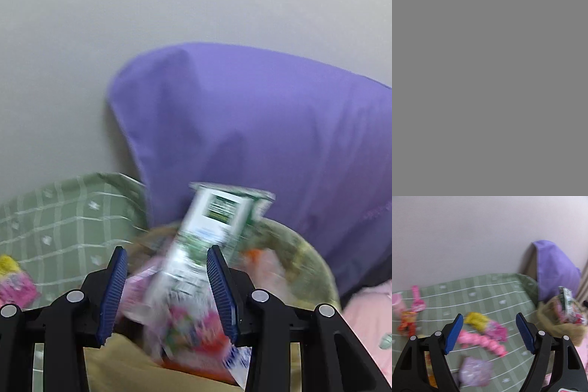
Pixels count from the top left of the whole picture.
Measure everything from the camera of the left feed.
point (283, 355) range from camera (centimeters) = 5.1
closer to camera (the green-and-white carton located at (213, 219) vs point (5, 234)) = green-and-white carton located at (213, 219)
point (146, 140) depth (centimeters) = 32.0
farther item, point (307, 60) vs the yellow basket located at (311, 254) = point (307, 60)
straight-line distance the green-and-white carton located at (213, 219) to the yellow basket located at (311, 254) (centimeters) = 10.0
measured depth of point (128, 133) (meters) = 0.318
